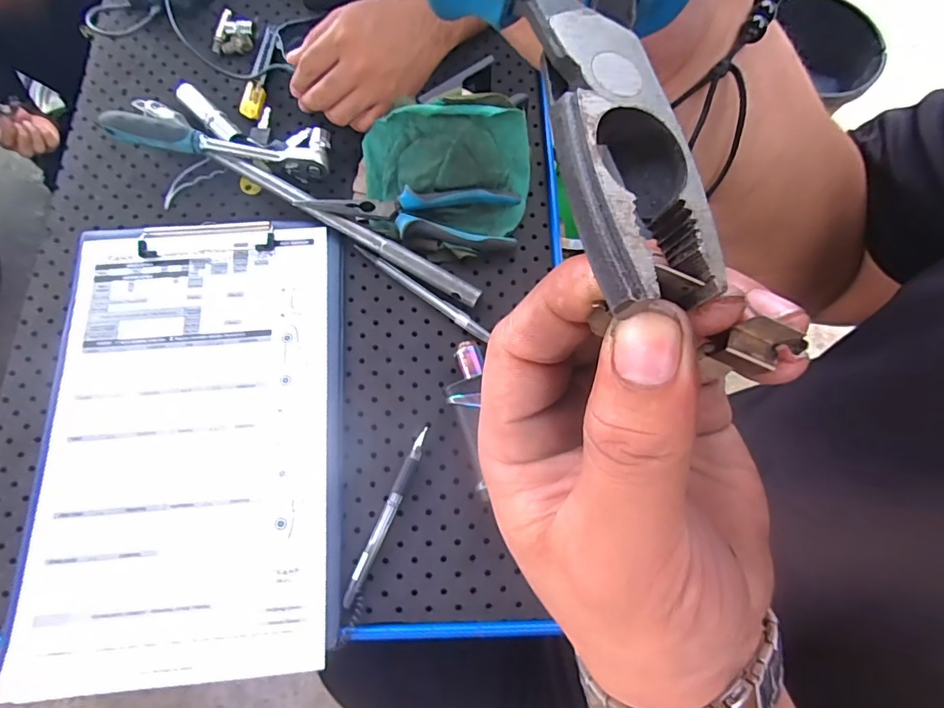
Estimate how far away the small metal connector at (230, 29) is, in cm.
49.9
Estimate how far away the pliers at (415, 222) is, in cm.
42.6
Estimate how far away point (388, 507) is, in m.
0.36
